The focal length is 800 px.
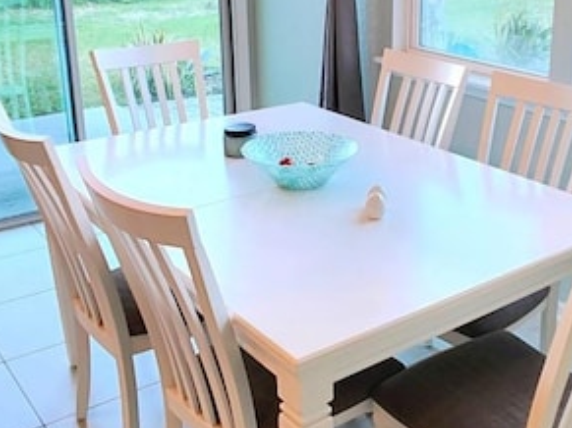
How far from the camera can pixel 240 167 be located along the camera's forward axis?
88.4 inches

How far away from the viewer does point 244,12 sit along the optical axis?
4143mm

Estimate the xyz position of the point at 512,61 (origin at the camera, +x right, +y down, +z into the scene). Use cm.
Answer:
(85, -57, 291)

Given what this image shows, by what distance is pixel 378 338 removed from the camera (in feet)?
4.74

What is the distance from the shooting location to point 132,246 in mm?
1546

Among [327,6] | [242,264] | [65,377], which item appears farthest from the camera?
[327,6]

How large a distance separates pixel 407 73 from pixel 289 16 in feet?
4.67

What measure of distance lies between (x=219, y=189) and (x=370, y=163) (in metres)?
0.45

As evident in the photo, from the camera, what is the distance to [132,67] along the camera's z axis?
9.15 feet

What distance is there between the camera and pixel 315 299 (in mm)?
1527

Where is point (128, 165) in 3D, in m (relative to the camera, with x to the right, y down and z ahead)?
(-0.43, -0.14, 2.28)

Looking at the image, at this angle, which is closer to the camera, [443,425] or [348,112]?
[443,425]

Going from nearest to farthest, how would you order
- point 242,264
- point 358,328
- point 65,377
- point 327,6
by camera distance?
point 358,328 → point 242,264 → point 65,377 → point 327,6

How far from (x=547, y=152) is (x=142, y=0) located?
7.90 ft

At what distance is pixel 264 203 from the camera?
78.4 inches

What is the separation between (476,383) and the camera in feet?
5.53

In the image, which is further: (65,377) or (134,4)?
(134,4)

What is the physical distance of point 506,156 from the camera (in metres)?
2.31

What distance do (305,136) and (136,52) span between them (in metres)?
0.81

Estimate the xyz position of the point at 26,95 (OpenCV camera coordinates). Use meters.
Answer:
(-1.18, -0.55, 3.76)

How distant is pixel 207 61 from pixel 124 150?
197cm

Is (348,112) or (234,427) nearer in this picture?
(234,427)

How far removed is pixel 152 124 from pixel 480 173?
3.90ft
